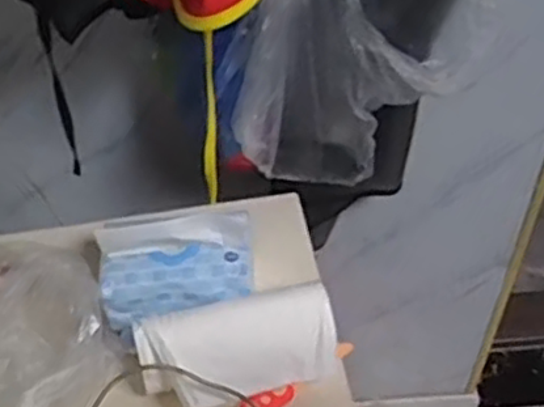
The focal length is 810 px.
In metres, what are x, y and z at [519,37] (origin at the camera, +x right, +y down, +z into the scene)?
(0.293, -0.197, 1.010)

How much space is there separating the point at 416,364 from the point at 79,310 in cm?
97.0

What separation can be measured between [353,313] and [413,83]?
0.721 m

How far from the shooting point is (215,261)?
74.3 cm

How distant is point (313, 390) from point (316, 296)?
0.084 meters

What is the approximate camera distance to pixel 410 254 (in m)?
1.294

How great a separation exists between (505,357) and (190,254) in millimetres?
1198

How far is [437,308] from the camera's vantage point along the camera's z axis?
142.9 cm

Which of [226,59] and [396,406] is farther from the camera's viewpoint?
[396,406]

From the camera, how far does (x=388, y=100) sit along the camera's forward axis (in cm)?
80.6

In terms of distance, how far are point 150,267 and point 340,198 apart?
371 millimetres

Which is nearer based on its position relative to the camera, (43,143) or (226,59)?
(226,59)

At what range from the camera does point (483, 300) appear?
4.692 feet

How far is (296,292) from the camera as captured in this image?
73.2 cm

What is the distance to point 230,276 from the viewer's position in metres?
0.742

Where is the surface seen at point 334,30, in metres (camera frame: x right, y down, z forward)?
(0.059, -0.164, 0.792)

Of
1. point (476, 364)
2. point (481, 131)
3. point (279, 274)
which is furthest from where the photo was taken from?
point (476, 364)

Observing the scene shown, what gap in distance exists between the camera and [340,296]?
4.491 ft

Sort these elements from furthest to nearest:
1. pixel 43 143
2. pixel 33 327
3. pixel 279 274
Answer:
pixel 43 143, pixel 279 274, pixel 33 327

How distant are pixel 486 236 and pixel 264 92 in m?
0.627

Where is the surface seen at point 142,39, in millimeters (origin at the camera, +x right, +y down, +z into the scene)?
(-139, -175, 869)

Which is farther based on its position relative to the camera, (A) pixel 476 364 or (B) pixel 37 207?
(A) pixel 476 364

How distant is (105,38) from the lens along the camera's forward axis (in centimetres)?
88.0
